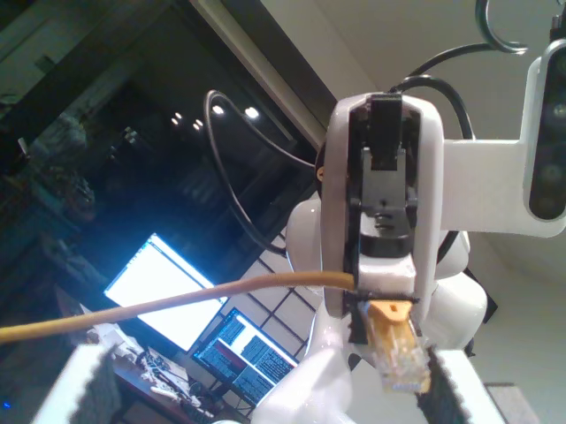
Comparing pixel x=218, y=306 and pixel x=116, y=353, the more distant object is pixel x=218, y=306.
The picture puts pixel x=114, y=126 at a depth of 3.25 meters.
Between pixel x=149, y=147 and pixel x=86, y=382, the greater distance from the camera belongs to pixel x=149, y=147.
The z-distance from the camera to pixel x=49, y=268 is 3.10 meters.
